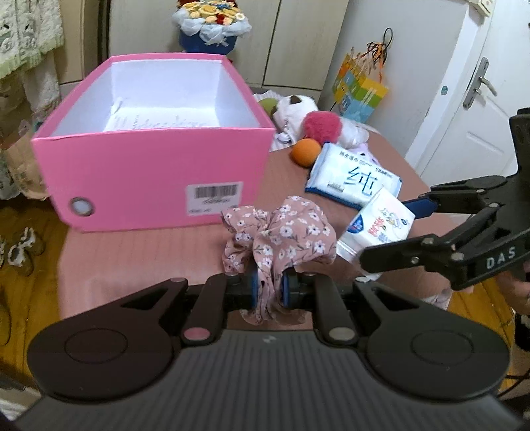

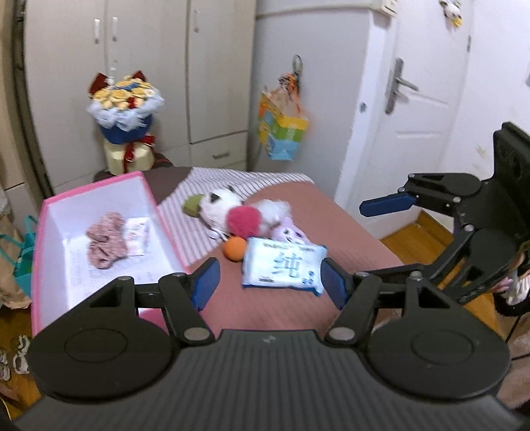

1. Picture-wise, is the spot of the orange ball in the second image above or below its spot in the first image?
Below
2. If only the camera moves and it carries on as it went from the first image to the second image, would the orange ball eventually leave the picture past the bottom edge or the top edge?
The bottom edge
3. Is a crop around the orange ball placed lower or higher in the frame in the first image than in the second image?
Higher
